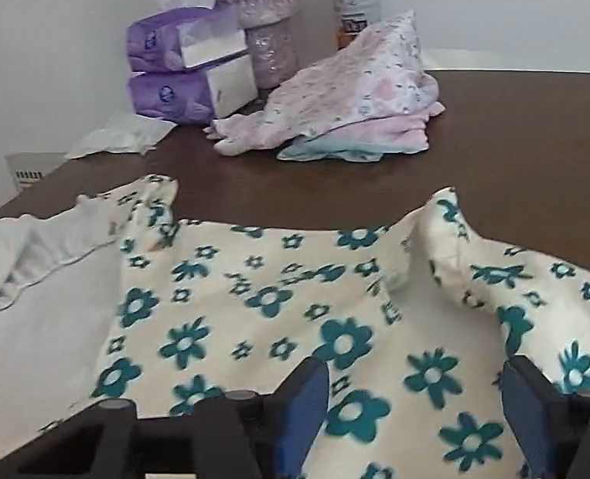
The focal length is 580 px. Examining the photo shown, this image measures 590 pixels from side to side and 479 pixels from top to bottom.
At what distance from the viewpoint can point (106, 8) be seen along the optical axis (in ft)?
3.329

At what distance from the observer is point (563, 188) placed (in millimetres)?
418

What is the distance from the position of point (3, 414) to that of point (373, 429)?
0.734 ft

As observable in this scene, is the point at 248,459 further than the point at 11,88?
No

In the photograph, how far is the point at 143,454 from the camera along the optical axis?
0.091 m

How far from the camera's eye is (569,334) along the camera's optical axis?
0.788ft

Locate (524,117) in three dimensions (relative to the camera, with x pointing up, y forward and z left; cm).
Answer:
(12.8, 55.7, -23.5)

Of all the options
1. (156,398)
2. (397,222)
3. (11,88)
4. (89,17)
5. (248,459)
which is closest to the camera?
(248,459)

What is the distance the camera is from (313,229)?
1.423 feet

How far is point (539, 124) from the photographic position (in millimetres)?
534

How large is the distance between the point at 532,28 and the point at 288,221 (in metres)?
0.468

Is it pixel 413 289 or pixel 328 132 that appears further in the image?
pixel 328 132

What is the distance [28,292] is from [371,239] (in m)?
0.272

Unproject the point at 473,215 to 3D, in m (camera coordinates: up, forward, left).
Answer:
(0.017, 0.408, -0.130)

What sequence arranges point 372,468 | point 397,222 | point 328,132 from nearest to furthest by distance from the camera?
point 372,468, point 397,222, point 328,132

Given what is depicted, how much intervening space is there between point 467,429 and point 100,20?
3.462 feet

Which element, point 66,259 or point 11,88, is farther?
point 11,88

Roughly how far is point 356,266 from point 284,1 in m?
0.526

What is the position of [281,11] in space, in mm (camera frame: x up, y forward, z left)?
(311, 756, 27)

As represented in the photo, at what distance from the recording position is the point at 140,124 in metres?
0.722

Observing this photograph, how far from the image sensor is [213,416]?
0.093 m

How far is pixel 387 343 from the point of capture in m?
0.294

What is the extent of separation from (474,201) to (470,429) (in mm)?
228
